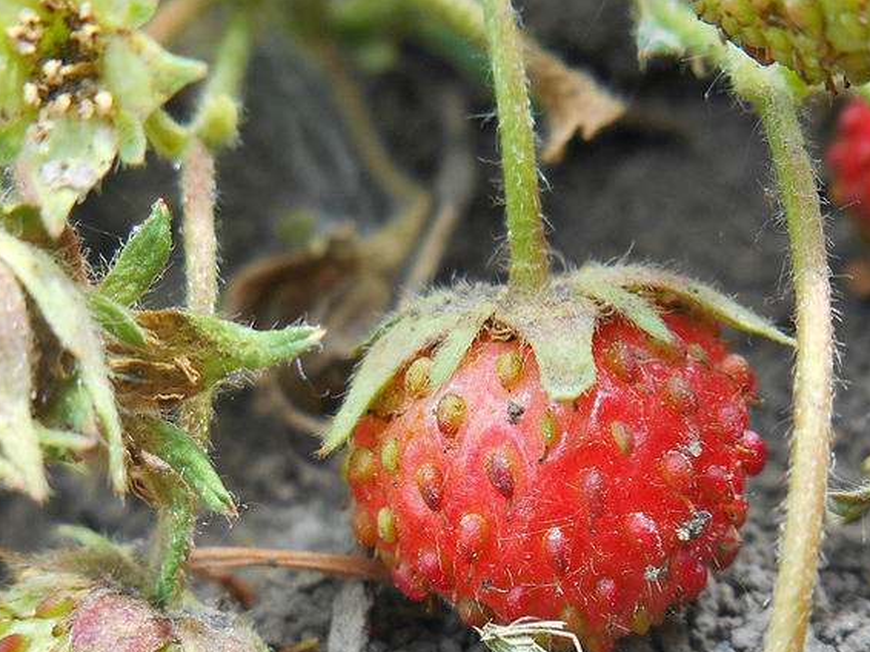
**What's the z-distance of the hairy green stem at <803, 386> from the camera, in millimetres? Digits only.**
70

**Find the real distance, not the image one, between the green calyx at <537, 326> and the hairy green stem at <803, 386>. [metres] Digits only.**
0.01

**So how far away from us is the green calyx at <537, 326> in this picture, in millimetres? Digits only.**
72

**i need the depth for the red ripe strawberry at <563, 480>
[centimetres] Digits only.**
7

